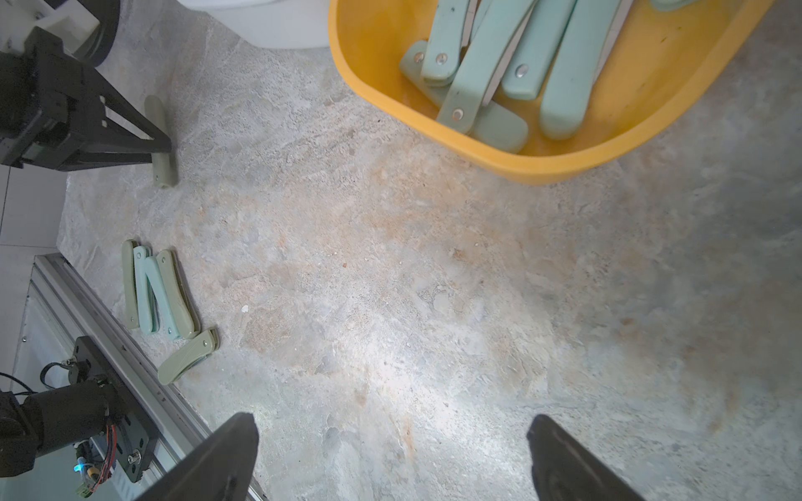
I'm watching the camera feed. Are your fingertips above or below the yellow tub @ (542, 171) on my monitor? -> Below.
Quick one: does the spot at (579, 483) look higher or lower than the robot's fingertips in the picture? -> Lower.
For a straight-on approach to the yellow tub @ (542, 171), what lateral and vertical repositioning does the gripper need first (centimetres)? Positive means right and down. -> [5.7, -7.0]
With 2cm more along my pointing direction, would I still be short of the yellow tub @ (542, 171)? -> Yes.
